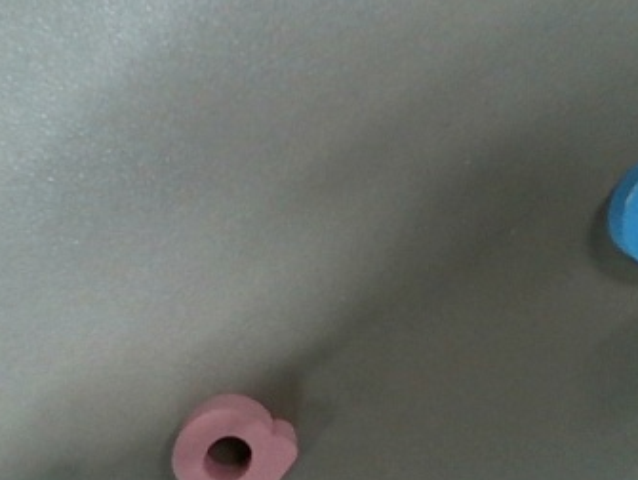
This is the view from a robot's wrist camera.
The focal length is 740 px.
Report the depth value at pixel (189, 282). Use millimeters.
163
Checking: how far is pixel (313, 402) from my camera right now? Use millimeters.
171
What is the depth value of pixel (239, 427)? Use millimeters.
165
